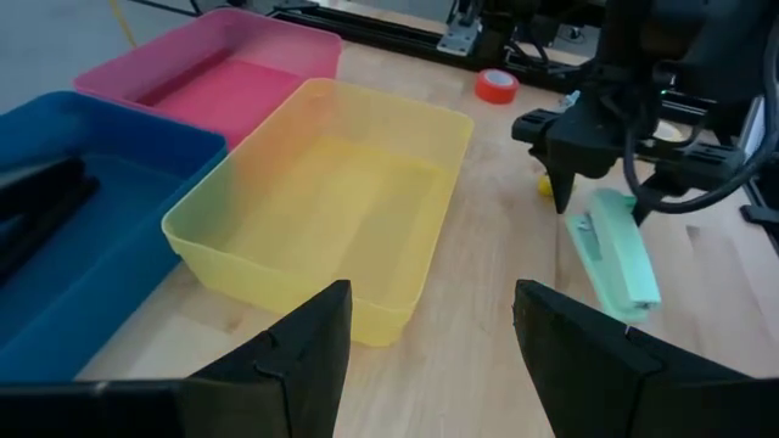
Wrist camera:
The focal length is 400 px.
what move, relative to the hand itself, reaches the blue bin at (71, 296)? 0.201 m left, then 0.064 m down, then 0.106 m forward
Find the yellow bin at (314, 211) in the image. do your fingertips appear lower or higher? Lower
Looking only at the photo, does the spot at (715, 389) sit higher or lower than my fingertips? Lower
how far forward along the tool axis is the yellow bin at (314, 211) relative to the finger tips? About 0.263 m
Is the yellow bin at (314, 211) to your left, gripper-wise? Yes
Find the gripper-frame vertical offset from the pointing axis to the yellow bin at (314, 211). 0.063 m down
